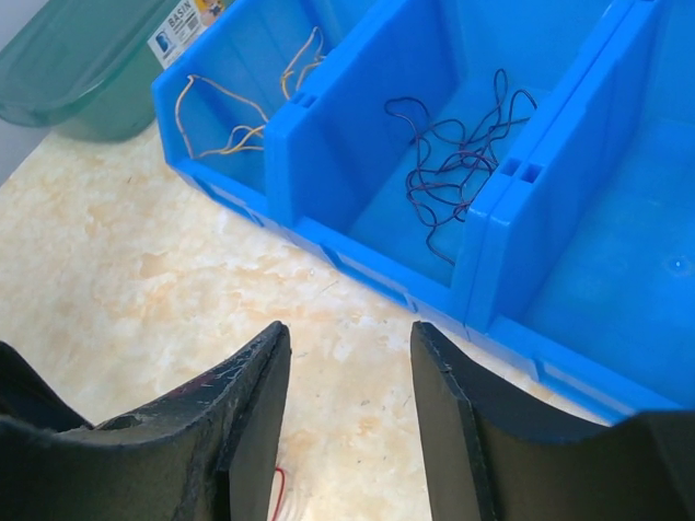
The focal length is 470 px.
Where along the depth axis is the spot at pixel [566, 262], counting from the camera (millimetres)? 309 millimetres
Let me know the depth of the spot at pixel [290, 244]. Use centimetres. 40.3 centimetres
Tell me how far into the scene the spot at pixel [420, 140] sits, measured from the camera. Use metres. 0.403 metres
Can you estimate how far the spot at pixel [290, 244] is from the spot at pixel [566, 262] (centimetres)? 21.6 centimetres
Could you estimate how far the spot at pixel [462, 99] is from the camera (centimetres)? 41.4 centimetres
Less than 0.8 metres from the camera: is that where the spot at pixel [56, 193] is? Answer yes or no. Yes
